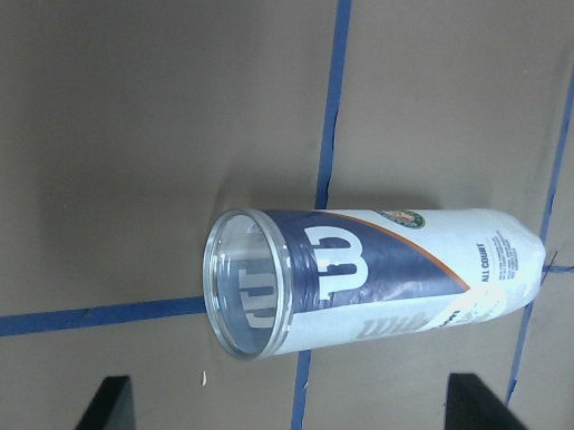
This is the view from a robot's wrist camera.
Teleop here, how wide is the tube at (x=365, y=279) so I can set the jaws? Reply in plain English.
The estimated width of the tube at (x=365, y=279) is 6.5 cm.
